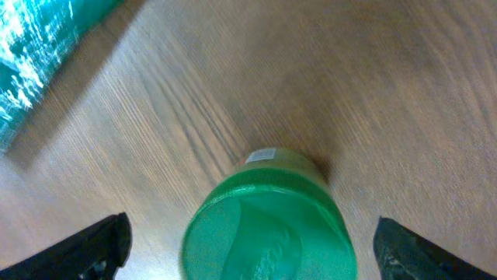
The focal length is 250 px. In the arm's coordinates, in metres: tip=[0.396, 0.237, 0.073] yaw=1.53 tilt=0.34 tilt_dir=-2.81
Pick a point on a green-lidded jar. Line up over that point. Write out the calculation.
Green-lidded jar: at (266, 233)
Where the gripper would land: (249, 220)
Offset right in the image: about 0.007 m
Offset up in the image: about -0.006 m
Image right, in the arm's axes = (cos(yaw), sin(yaw)) = (cos(1.53), sin(1.53)) = (0.041, 0.999)
Image up, in the arm's axes = (-sin(yaw), cos(yaw)) = (-0.999, 0.041)
Move = offset right * image right + offset up * image up = 0.007 * (0.041, 0.999) + (-0.006) * (-0.999, 0.041) = (0.006, 0.007) m
New position = tip + move = (0.396, 0.237) + (0.006, 0.007) = (0.402, 0.244) m
Distance to move = sqrt(0.006^2 + 0.007^2) = 0.009 m
Lined up already (within 0.02 m)? 0.009 < 0.02, so yes
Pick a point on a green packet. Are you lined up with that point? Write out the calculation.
Green packet: at (43, 24)
Where the gripper would land: (249, 220)
Offset right in the image: about -0.145 m
Offset up in the image: about 0.102 m
Image right, in the arm's axes = (cos(yaw), sin(yaw)) = (cos(1.53), sin(1.53)) = (0.041, 0.999)
Image up, in the arm's axes = (-sin(yaw), cos(yaw)) = (-0.999, 0.041)
Move = offset right * image right + offset up * image up = -0.145 * (0.041, 0.999) + 0.102 * (-0.999, 0.041) = (-0.108, -0.141) m
New position = tip + move = (0.396, 0.237) + (-0.108, -0.141) = (0.288, 0.096) m
Distance to move = sqrt((-0.108)^2 + (-0.141)^2) = 0.178 m
Lined up (within 0.02 m)? 0.178 >= 0.02, so no
